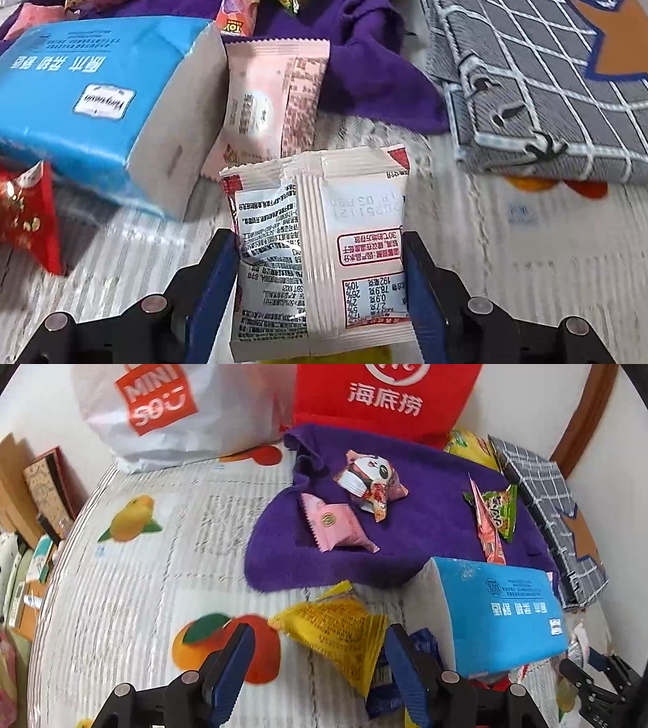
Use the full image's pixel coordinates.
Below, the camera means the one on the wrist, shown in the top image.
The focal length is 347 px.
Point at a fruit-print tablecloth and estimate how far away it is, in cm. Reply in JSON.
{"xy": [564, 274], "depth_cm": 12.9}
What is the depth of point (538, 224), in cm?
14.5
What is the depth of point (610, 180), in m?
0.147
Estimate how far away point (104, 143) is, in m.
0.107
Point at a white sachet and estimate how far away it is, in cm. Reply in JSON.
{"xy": [319, 257], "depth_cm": 10.4}
